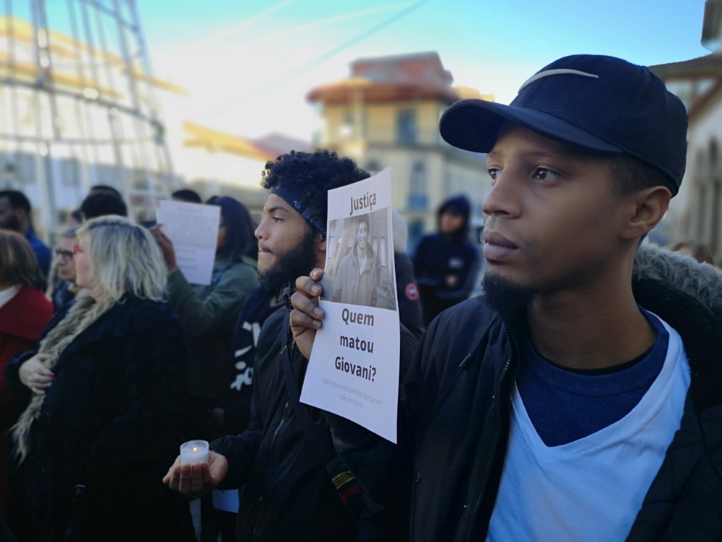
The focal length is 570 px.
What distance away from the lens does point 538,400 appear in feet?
4.26

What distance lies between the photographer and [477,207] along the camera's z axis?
135 ft

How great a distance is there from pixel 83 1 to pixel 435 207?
3295 cm

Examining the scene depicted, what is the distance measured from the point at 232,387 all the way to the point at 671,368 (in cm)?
236

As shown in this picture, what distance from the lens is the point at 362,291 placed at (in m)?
1.37

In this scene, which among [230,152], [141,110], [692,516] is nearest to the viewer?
[692,516]

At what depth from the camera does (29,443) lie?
259 cm

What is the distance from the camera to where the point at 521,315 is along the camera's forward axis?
4.53 ft

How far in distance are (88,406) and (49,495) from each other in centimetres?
41

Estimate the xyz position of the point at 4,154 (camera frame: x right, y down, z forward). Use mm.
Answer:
(-12019, -3912, 19283)

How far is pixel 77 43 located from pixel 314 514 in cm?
1050

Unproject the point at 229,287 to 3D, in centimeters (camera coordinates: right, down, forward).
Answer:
(-85, 11, 366)

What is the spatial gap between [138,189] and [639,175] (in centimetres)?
1256

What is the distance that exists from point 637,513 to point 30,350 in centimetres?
299

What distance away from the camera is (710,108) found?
20.0 m

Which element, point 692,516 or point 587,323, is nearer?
point 692,516

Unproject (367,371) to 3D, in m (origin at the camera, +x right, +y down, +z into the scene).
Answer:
(0.01, 0.24, 1.33)

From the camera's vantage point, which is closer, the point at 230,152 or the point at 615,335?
the point at 615,335

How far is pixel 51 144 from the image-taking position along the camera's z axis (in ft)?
29.9

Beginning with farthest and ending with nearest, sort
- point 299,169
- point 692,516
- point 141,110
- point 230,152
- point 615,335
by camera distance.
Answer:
point 230,152, point 141,110, point 299,169, point 615,335, point 692,516

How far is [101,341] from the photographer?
8.19 ft

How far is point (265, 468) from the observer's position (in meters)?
1.93

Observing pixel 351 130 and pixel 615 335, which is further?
pixel 351 130
